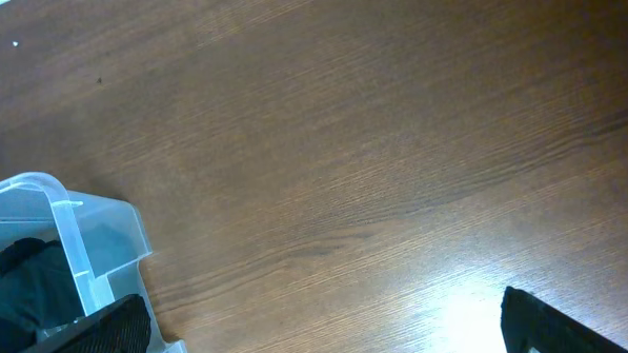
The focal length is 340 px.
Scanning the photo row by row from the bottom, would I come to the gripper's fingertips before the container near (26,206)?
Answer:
Yes.
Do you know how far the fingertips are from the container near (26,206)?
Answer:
Around 33.8 cm to the container near (26,206).
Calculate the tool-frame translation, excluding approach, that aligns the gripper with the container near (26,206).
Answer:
You'd move 26.2 cm left and 7.2 cm down.
